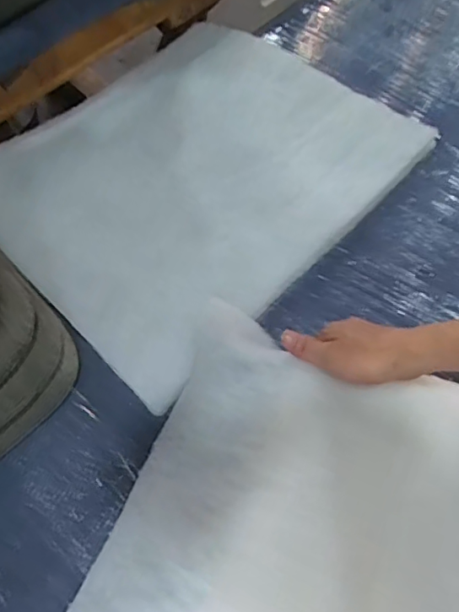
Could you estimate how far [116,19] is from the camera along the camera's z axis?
2.849ft

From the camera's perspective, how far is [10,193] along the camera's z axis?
0.743 m

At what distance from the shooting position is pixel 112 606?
0.516 meters

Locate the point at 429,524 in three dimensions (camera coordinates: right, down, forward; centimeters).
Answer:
(18.4, 20.1, 50.5)

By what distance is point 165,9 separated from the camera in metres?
0.950

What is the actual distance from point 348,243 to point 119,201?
0.320 meters

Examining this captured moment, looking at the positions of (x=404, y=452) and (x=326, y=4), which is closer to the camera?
(x=404, y=452)

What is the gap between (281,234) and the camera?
0.716 metres

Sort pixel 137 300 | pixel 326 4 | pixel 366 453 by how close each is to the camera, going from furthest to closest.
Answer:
pixel 326 4
pixel 137 300
pixel 366 453

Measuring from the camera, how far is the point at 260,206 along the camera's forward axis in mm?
727

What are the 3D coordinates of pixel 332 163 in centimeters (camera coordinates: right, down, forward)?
(14.8, -20.6, 76.9)

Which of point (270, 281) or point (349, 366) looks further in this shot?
point (270, 281)

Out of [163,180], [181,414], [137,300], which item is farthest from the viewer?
[163,180]

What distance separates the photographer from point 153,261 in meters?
0.694

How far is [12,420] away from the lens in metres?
0.570

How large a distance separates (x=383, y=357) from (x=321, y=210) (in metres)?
0.286

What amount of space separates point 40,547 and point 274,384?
0.994 feet

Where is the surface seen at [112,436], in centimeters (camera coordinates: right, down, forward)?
(-13.5, 15.0, 61.7)

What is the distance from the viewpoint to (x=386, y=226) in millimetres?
738

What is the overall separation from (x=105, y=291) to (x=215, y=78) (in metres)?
0.406

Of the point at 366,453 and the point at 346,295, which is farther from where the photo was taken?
the point at 346,295

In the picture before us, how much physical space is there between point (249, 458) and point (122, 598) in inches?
7.00

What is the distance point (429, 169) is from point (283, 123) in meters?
0.223
